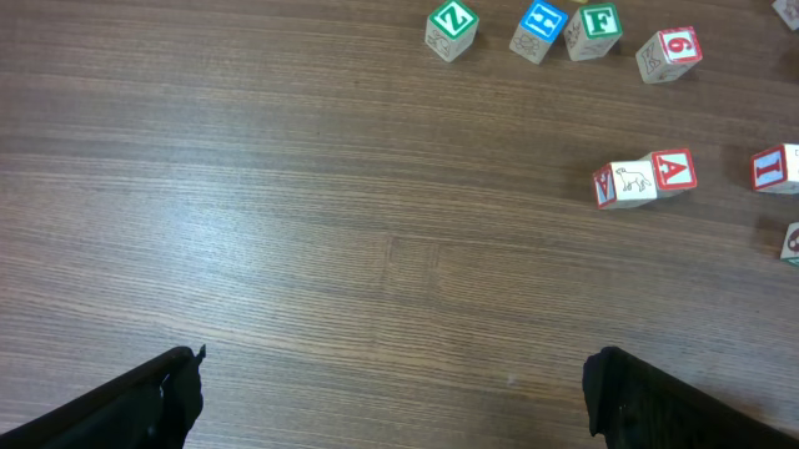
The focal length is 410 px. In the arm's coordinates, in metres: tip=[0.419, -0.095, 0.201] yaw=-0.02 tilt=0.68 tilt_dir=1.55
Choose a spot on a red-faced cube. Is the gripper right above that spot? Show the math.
Red-faced cube: pixel (775, 164)
Going straight down, the gripper lands at: (398, 333)
Gap right in the picture ≈ 0.281 m
Gap up in the picture ≈ 0.126 m
Picture right, in the arm's axes = (cos(yaw), sin(yaw)) = (cos(-0.02), sin(-0.02)) = (1.000, -0.020)
Picture up, in the arm's axes = (-sin(yaw), cos(yaw)) = (0.020, 1.000)
Move = gap right * picture right + gap up * picture up = 0.281 * (1.000, -0.020) + 0.126 * (0.020, 1.000) = (0.284, 0.120) m
New position = tip + move = (0.419, -0.095) + (0.284, 0.120) = (0.703, 0.025) m
Length of the move = sqrt(0.284^2 + 0.120^2) = 0.308 m
Lined up (within 0.02 m)? 0.308 >= 0.02, so no
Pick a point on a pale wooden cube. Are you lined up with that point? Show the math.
Pale wooden cube: pixel (626, 188)
Going straight down, the gripper lands at: (398, 333)
Gap right in the picture ≈ 0.162 m
Gap up in the picture ≈ 0.102 m
Picture right, in the arm's axes = (cos(yaw), sin(yaw)) = (cos(-0.02), sin(-0.02)) = (1.000, -0.020)
Picture up, in the arm's axes = (-sin(yaw), cos(yaw)) = (0.020, 1.000)
Move = gap right * picture right + gap up * picture up = 0.162 * (1.000, -0.020) + 0.102 * (0.020, 1.000) = (0.164, 0.099) m
New position = tip + move = (0.419, -0.095) + (0.164, 0.099) = (0.583, 0.004) m
Length of the move = sqrt(0.164^2 + 0.099^2) = 0.192 m
Lined up (within 0.02 m)? 0.192 >= 0.02, so no
